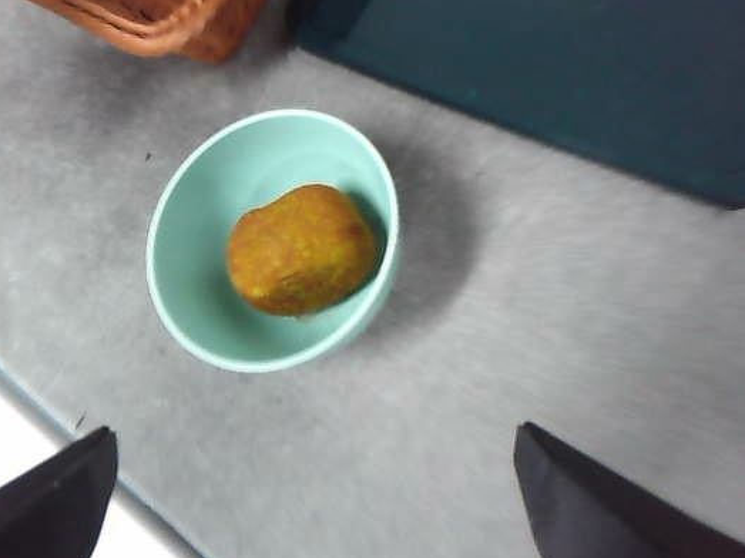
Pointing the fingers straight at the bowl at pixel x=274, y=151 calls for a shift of two centimetres to the left and two centimetres up.
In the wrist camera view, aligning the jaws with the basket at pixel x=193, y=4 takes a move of six centimetres to the left and nine centimetres up.
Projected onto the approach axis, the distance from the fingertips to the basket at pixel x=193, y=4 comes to twenty-five centimetres.
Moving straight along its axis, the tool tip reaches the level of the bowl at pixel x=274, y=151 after twenty-one centimetres.
